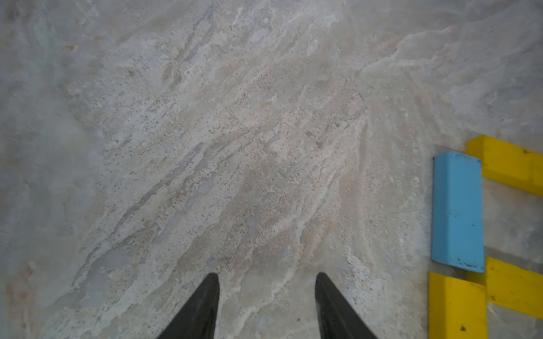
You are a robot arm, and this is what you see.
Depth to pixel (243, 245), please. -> 0.148 m
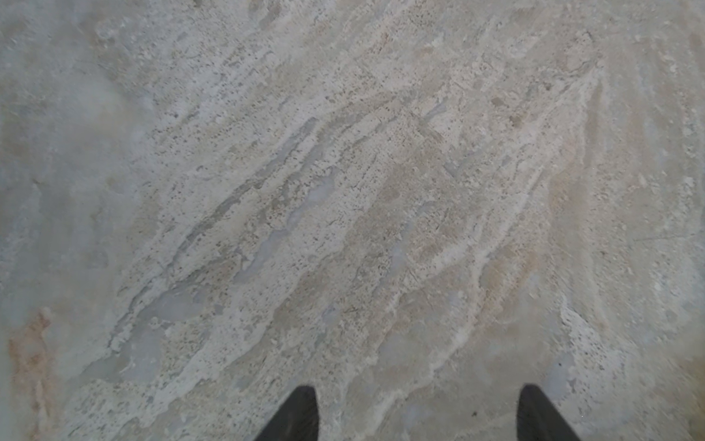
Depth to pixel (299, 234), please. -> 0.194 m
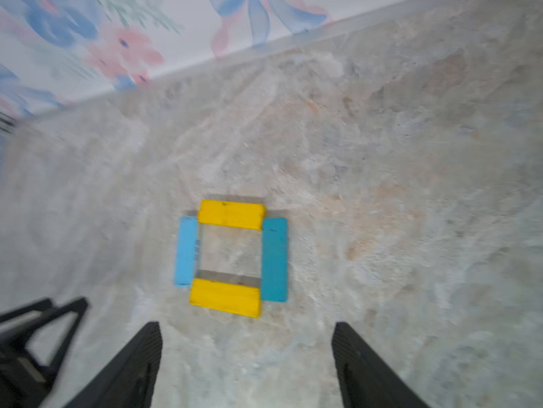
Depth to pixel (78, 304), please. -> 0.221 m
